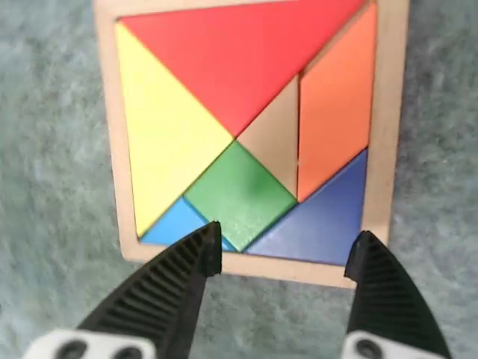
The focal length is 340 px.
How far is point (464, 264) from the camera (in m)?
0.136
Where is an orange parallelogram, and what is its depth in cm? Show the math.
Position in the image: (336, 113)
Opposite edges: (299, 101), (370, 105)
Size in the image = √((370 − 299)² + (105 − 101)²) = 71 px
Real size ≈ 2.6 cm
Depth = focal length × real size ÷ size in the image = 340 × 2.6 ÷ 71 = 12.5 cm
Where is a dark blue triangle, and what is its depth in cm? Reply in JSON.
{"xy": [320, 225], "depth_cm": 14.4}
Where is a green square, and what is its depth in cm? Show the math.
Position in the image: (240, 194)
Opposite edges: (207, 169), (266, 228)
Size in the image = √((266 − 207)² + (228 − 169)²) = 83 px
Real size ≈ 3.8 cm
Depth = focal length × real size ÷ size in the image = 340 × 3.8 ÷ 83 = 15.6 cm
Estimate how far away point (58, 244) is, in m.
0.202
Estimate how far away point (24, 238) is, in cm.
21.0
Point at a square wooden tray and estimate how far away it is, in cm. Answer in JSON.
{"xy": [388, 149], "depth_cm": 12.7}
